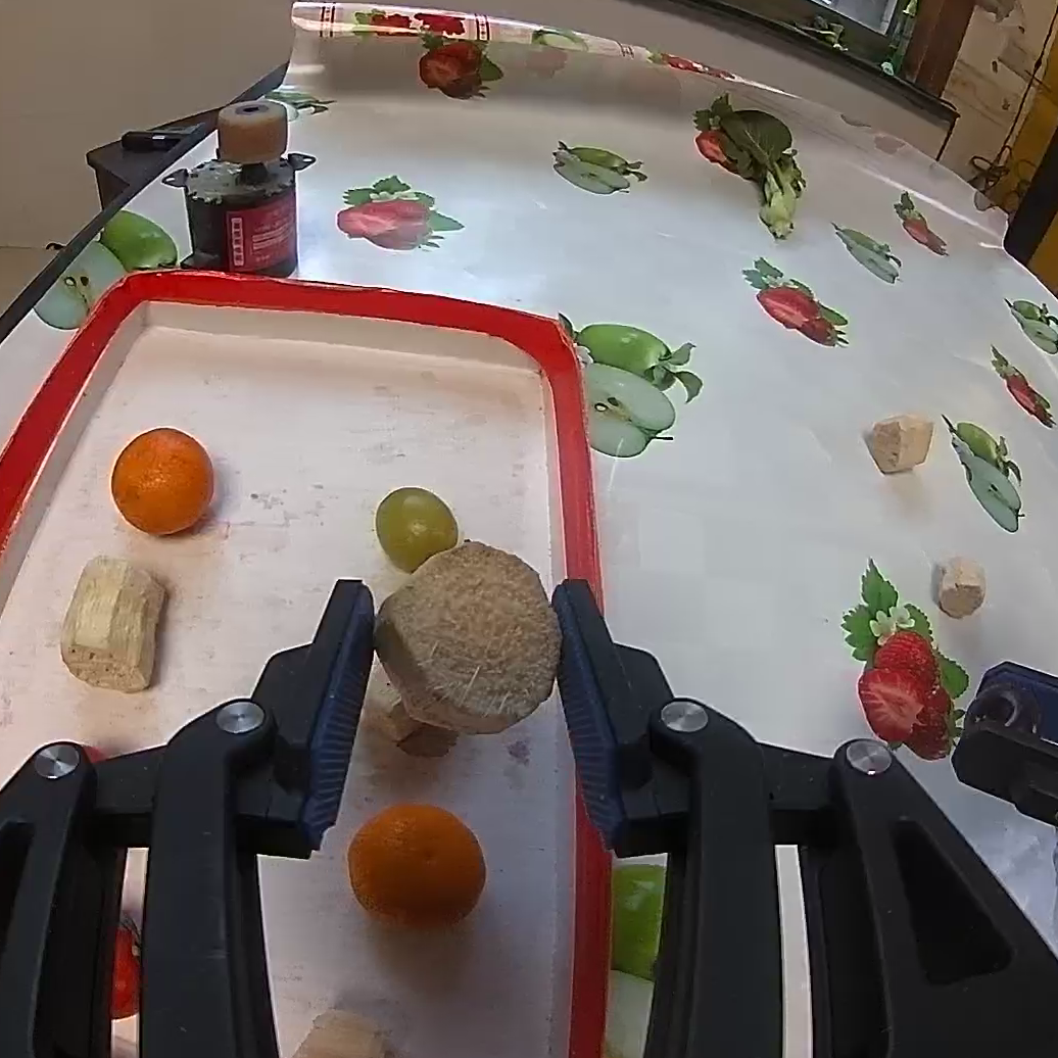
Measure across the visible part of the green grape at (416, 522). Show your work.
Actual size ~ 2.4 cm
Endpoints: (381, 544), (445, 505)
Size in pixels = sqrt((445 - 381)**2 + (544 - 505)**2) = 75 px
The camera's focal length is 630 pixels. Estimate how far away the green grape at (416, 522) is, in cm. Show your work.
Depth = focal length * actual size / size in pixels = 630 * 2.4 / 75 = 20.2 cm
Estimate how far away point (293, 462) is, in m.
0.234
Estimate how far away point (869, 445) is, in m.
0.287
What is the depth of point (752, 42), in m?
1.023
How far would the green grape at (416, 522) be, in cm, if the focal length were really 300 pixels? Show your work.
Depth = focal length * actual size / size in pixels = 300 * 2.4 / 75 = 9.6 cm
